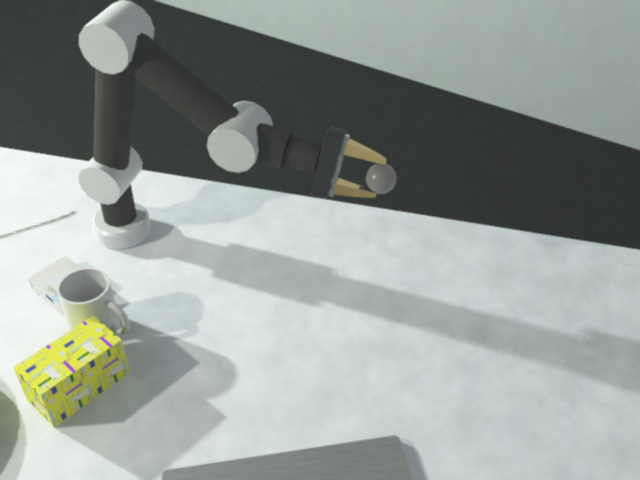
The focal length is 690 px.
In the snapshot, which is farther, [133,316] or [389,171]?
[133,316]

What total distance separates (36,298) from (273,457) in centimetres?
47.4

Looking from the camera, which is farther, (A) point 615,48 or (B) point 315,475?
(A) point 615,48

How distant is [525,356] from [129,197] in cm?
67.6

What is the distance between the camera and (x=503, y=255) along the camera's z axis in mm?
1194

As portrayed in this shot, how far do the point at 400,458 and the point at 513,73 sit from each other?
2.407m

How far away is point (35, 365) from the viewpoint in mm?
899

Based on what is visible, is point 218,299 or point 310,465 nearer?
point 310,465

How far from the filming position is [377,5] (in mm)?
3112

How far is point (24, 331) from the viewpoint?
103.5 cm

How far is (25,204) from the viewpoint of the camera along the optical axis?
4.119ft

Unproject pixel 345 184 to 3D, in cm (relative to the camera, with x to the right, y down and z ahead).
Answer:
(3.6, -7.9, 99.1)

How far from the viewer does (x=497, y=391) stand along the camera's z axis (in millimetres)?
980

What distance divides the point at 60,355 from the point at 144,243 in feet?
1.031

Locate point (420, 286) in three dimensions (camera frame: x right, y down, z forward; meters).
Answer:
(0.164, 0.076, 1.131)

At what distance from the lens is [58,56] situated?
10.815 ft

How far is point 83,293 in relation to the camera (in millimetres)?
1035

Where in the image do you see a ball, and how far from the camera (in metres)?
(381, 178), 0.962 metres
